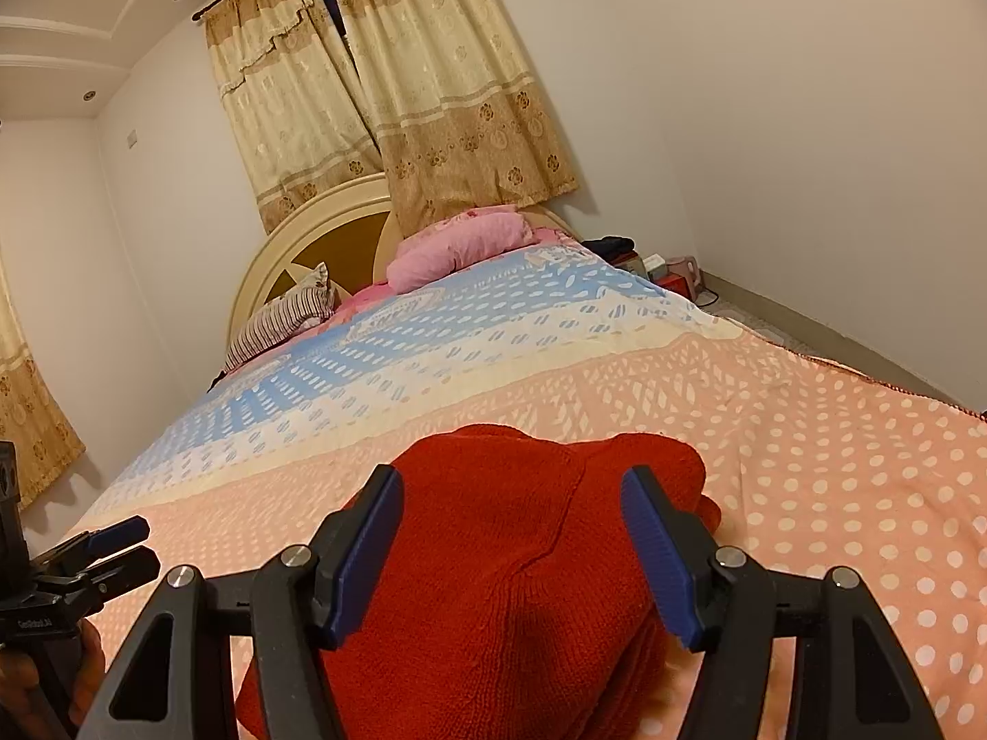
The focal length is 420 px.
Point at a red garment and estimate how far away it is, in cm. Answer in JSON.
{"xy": [507, 653], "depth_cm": 11.3}
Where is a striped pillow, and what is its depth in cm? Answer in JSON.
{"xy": [282, 318], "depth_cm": 171.7}
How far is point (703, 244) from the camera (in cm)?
189.6
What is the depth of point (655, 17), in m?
1.222
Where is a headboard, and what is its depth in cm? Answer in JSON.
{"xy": [346, 227], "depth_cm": 186.0}
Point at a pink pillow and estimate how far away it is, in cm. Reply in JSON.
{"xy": [480, 236], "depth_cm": 145.1}
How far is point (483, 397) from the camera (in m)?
0.479
